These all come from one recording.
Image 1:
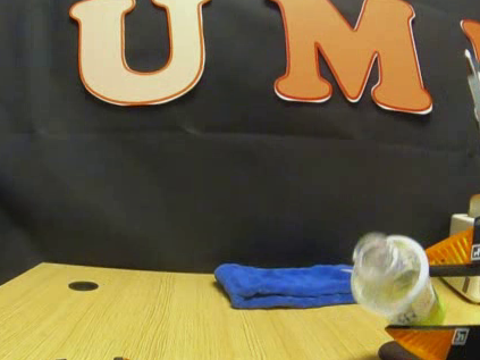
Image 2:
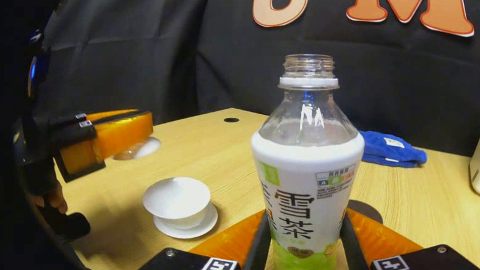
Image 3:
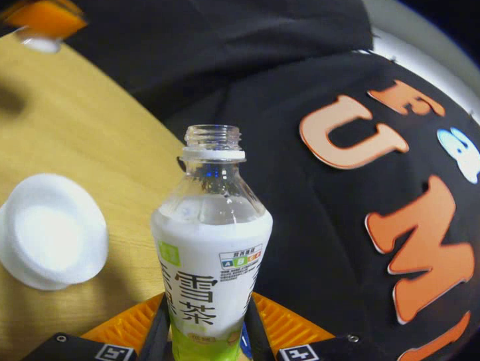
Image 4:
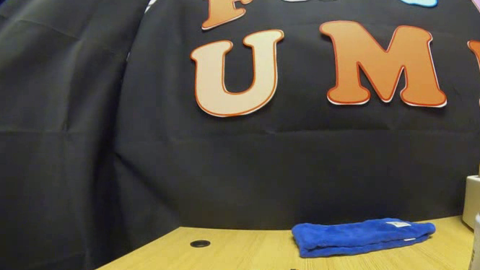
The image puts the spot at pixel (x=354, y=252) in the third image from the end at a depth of 7.2 cm.
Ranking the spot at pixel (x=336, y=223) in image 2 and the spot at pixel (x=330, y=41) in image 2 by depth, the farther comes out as the spot at pixel (x=330, y=41) in image 2.
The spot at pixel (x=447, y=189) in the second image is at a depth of 19.9 cm.
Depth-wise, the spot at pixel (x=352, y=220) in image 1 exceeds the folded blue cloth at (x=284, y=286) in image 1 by 14.9 cm.
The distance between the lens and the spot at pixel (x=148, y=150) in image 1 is 75.8 cm.
